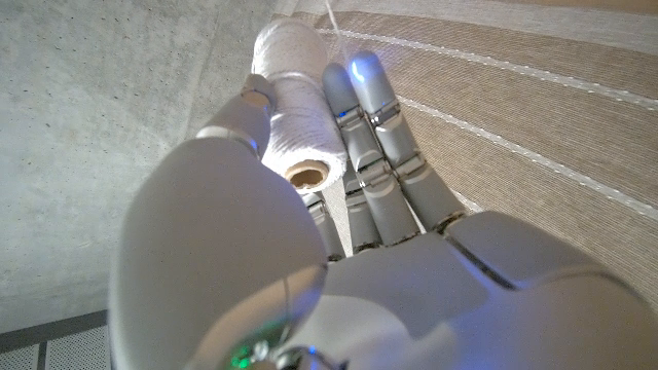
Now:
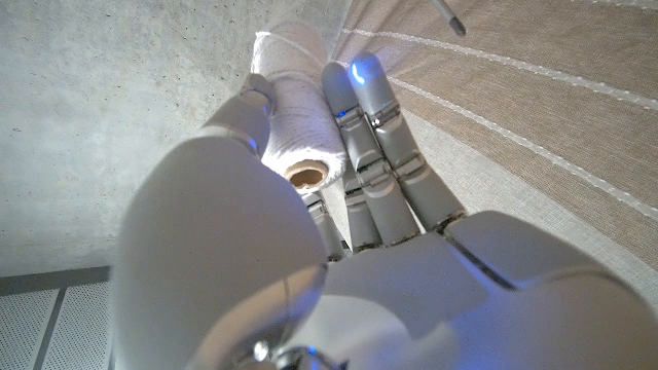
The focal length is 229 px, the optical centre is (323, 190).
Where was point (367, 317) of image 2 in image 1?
moved
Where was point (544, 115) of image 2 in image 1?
[417, 140]
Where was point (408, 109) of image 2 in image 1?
hidden
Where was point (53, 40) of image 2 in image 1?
out of view
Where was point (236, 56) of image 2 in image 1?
[134, 74]
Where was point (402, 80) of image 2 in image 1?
hidden
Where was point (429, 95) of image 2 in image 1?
hidden
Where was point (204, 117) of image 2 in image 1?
[90, 141]
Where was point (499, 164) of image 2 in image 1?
hidden
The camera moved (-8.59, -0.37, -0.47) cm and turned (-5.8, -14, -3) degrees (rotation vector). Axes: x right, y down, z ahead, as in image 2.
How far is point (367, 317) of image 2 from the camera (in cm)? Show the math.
Same point in image 1: it moved, so can't triangulate
Depth by eye ≈ 5.5 cm
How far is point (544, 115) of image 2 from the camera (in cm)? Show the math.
Same point in image 1: (417, 140)
Lens distortion: small
With the camera's turn undone = (417, 140) rotated by (5.8, 14, 3) degrees = (499, 113)
Disparity in x = 499 − 544 = -45 px
Pixels from centre = 499 − 323 = 176 px
Depth = (focal length × move right − pixels from centre × move ahead) ÷ disparity = (229 × (-8.59) − 176 × (-0.47)) ÷ (-45) = (-1967.11 − (-82.72)) ÷ (-45) = -1884.39 ÷ (-45) = 41.9 cm
